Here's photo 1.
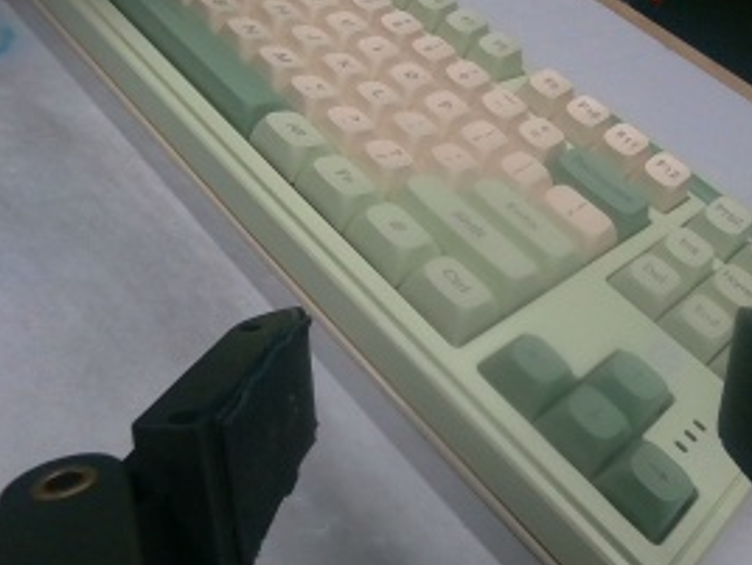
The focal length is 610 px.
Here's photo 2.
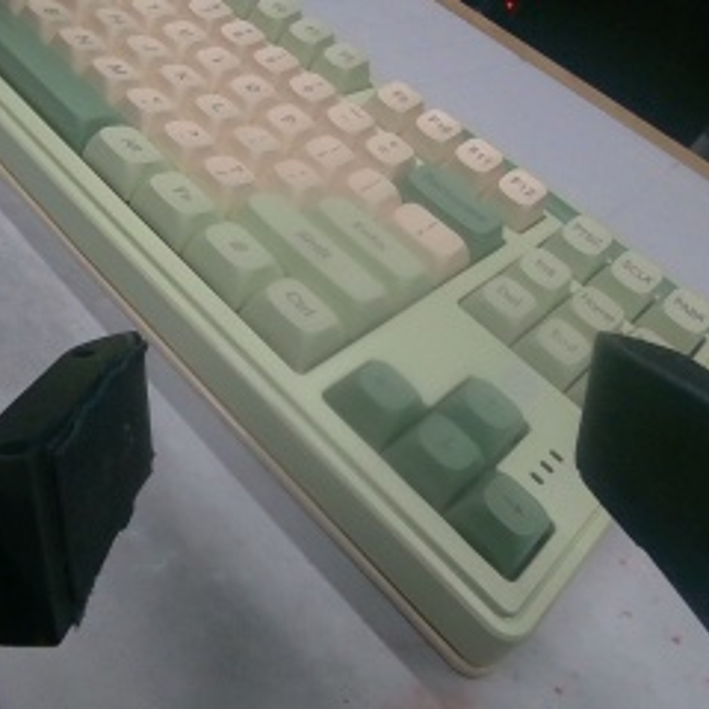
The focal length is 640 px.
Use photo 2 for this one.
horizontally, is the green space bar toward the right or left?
left
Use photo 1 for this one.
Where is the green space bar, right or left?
left
